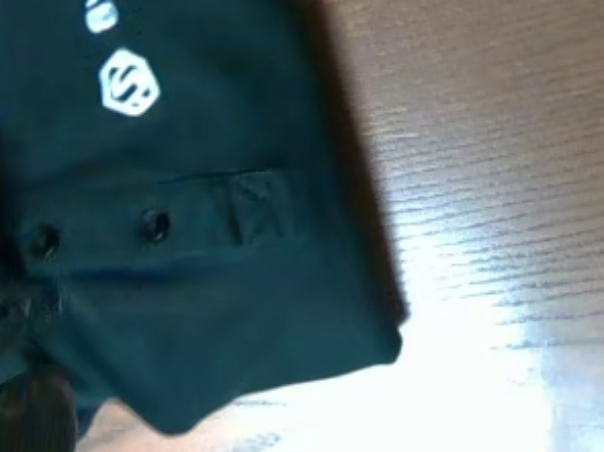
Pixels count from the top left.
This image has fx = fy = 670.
Input: How much is the distance from point 410,168 to point 312,150, in mm? Just the number.
Output: 45
Input: If I'm looking through this camera, how far away is point 261,23, in mm? Just the number.
Output: 252
Input: How far does point 312,150 lie from the point of view of this shot, in mm? Just the number.
Output: 262
Input: Can you measure point 445,408 to point 261,23, in mm? Just the number.
Output: 187
Input: Range to point 242,232, in mm? Just the number.
Output: 256
Input: If I drew a straight line from point 316,29 to point 242,232, how long would it be, in mm? Just the number.
Output: 90
